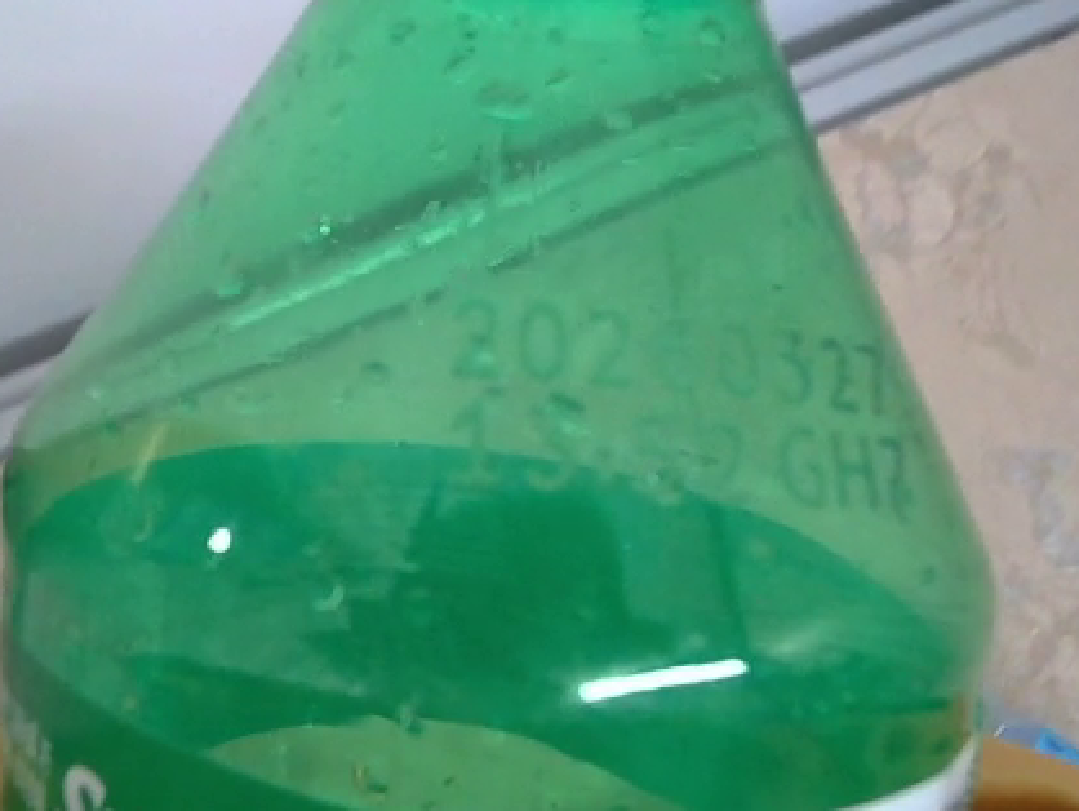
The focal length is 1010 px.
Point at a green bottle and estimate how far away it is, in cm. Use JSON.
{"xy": [496, 615], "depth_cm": 4.9}
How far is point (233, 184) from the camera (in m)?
0.07
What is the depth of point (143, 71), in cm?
45.4
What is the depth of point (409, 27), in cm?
6.5
